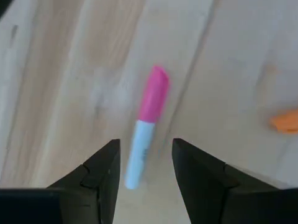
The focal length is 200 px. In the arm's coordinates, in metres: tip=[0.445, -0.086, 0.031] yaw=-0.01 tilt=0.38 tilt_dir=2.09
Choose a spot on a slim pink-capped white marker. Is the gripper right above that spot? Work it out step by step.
Slim pink-capped white marker: pixel (146, 124)
Spot straight below the gripper: (154, 139)
Gap right in the picture ≈ -0.005 m
Gap up in the picture ≈ 0.011 m
Picture right, in the arm's axes = (cos(yaw), sin(yaw)) = (cos(-0.01), sin(-0.01)) = (1.000, -0.010)
Picture up, in the arm's axes = (-sin(yaw), cos(yaw)) = (0.010, 1.000)
Move = gap right · picture right + gap up · picture up = -0.005 · (1.000, -0.010) + 0.011 · (0.010, 1.000) = (-0.005, 0.011) m
Target = tip + move = (0.445, -0.086) + (-0.005, 0.011) = (0.440, -0.075) m
Distance to move = √((-0.005)² + 0.011²) = 0.012 m
Lined up (within 0.02 m)? 0.012 < 0.02, so yes
